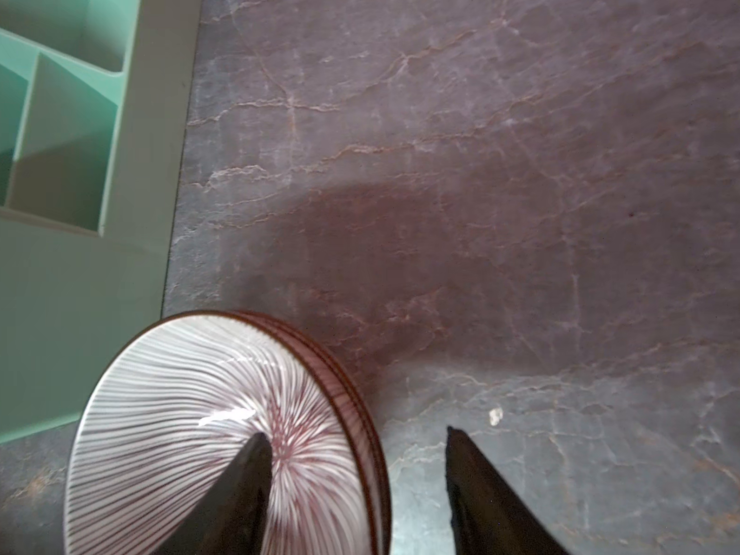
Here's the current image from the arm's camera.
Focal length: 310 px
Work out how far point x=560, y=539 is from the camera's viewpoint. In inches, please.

5.5 in.

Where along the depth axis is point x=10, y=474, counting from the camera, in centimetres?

18.7 cm.

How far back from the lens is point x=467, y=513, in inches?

3.2 in.

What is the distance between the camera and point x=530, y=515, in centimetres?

6.6 cm.

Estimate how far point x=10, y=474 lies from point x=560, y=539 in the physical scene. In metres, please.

0.314 m.

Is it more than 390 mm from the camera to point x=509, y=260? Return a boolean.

False

